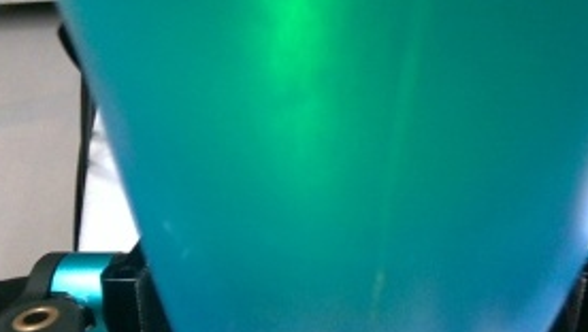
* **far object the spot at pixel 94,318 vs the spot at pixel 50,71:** spot at pixel 50,71
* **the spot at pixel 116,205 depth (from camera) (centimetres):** 28.8
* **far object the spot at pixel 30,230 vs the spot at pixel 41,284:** spot at pixel 30,230
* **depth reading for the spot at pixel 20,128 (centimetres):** 136.8
